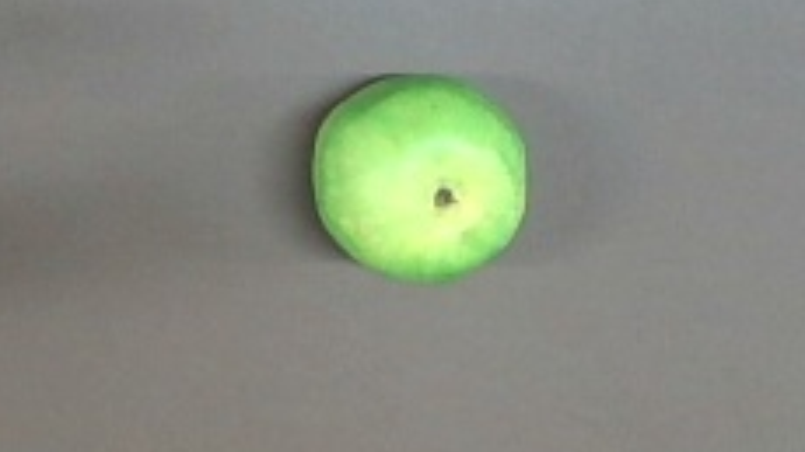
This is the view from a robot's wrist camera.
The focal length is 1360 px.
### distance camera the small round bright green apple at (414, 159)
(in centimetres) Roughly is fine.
In this image, the depth of the small round bright green apple at (414, 159) is roughly 48 cm.

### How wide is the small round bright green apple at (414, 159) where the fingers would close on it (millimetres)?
The physical width of the small round bright green apple at (414, 159) comes out to 78 mm.

